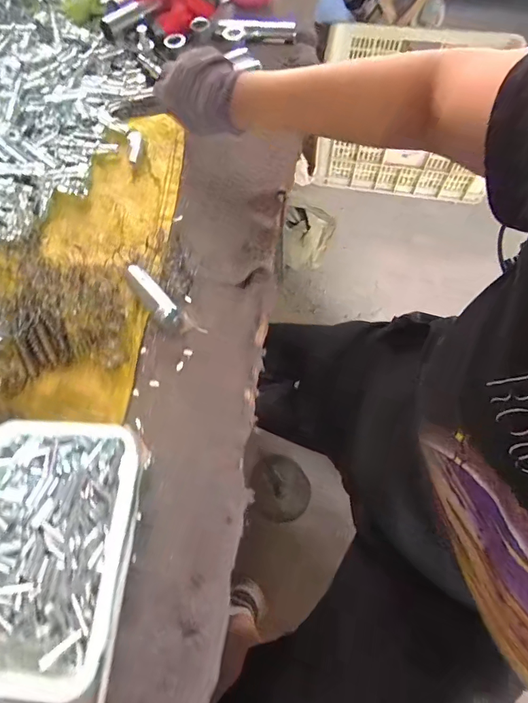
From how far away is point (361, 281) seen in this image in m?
1.103

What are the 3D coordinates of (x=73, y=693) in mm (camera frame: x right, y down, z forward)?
(-124, 220, 274)

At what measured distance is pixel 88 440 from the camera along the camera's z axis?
1.114ft

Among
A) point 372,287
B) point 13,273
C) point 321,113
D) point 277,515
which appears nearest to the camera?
point 321,113

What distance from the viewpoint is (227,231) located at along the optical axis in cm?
46.4

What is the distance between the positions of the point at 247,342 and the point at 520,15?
184.2cm

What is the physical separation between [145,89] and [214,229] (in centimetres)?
26.2

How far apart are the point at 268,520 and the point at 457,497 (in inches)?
26.14

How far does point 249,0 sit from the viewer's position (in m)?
0.634

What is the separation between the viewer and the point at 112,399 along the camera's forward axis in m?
0.387

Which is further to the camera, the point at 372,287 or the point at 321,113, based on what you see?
the point at 372,287

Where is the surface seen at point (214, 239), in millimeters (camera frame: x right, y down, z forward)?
(-58, -131, 458)

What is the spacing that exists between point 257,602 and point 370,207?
3.381ft

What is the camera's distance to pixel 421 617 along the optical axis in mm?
520

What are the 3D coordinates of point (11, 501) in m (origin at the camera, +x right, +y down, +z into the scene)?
(-0.202, 0.118, 0.329)

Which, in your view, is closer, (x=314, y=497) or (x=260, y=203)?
(x=260, y=203)

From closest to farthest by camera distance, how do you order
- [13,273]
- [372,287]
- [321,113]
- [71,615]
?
[71,615] < [321,113] < [13,273] < [372,287]

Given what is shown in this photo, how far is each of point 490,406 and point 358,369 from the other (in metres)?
0.295

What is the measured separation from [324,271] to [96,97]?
0.708m

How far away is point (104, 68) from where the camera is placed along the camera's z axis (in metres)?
0.550

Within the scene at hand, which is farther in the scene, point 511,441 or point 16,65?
point 16,65

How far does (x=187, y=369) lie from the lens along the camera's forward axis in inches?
15.69

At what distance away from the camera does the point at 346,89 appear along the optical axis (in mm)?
367
